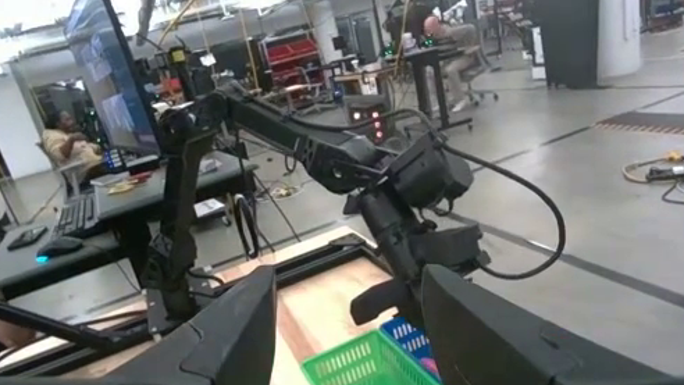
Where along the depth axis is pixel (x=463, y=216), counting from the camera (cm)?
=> 304.5 cm.
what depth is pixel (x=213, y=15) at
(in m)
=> 4.662 m.
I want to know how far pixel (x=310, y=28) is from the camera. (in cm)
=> 501.2 cm.
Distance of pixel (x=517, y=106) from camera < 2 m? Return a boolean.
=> False
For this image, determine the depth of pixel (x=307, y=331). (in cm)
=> 69.6 cm.
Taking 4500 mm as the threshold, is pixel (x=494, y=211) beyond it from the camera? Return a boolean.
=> False
